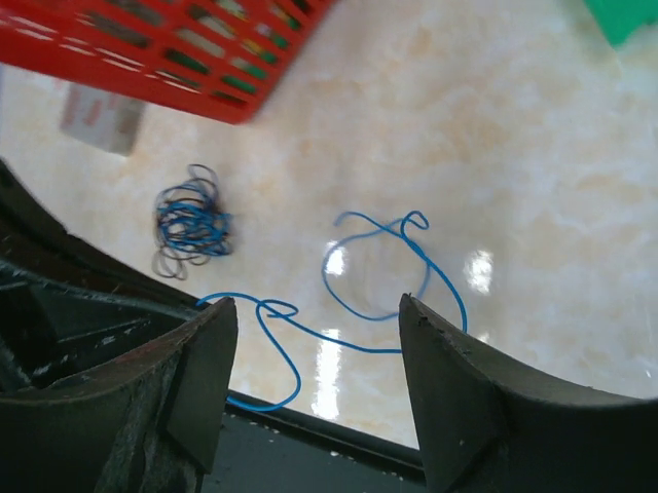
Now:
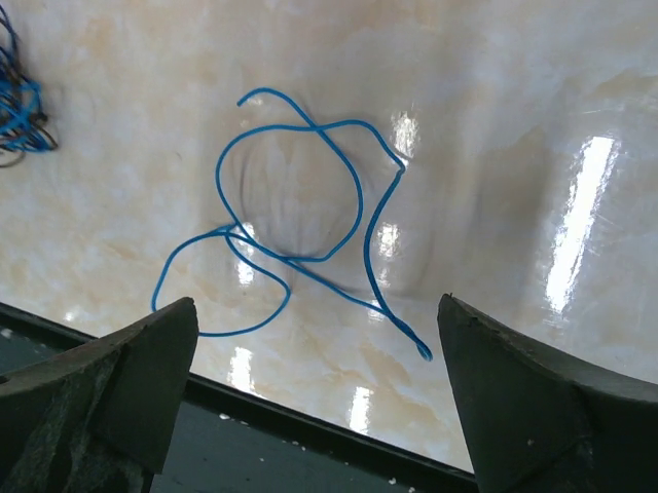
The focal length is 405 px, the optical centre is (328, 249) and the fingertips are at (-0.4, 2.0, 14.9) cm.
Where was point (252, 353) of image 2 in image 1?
[359, 394]
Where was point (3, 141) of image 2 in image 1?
[201, 248]
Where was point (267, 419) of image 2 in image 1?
[371, 454]
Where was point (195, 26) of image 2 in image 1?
[328, 173]
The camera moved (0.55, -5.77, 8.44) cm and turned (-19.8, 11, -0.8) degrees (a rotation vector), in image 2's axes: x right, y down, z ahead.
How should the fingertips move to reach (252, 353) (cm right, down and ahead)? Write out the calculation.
Same point in image 1: (359, 394)
Lens distortion: small
Without the rotation = (359, 394) rotated by (19.8, -11, 0.8) degrees = (280, 248)
Parallax in y = 248 - 353 = -105 px
Pixels from centre = 248 - 249 = -1 px
Depth = (focal length × move down - pixels from centre × move ahead) / parallax = (405 × (-5.77) - (-1) × 8.44) / (-105) = (-2336.85 - (-8.44)) / (-105) = -2328.41 / (-105) = 22.2 cm
Right of the camera = (x - centre x) × depth / focal length = (252 - 328) × 22.2 / 405 = -4.2 cm
Down from the camera = (y - centre y) × depth / focal length = (353 - 249) × 22.2 / 405 = 5.7 cm
From the fingertips = (right, down, depth) - fingertips = (-4.2, 5.7, 22.2) - (-0.4, 2.0, 14.9) = (-3.8, 3.7, 7.3) cm
If I closed now, would that point be between the fingertips? no
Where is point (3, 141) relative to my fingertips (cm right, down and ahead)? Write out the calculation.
Same point in image 1: (201, 248)
Lens distortion: small
Without the rotation = (201, 248) rotated by (19.8, -11, 0.8) degrees = (97, 92)
Parallax in x = 97 - 3 = 94 px
Pixels from centre = 97 - 328 = -231 px
Depth = (focal length × move right - pixels from centre × move ahead) / parallax = (405 × 0.55 - (-231) × 8.44) / 94 = (222.75 - (-1949.64)) / 94 = 2172.39 / 94 = 23.1 cm
Right of the camera ≈ -18.9 cm
Down from the camera ≈ -6.3 cm
From the fingertips = (right, down, depth) - fingertips = (-18.9, -6.3, 23.1) - (-0.4, 2.0, 14.9) = (-18.5, -8.3, 8.2) cm
If I closed now, would that point be between the fingertips? no
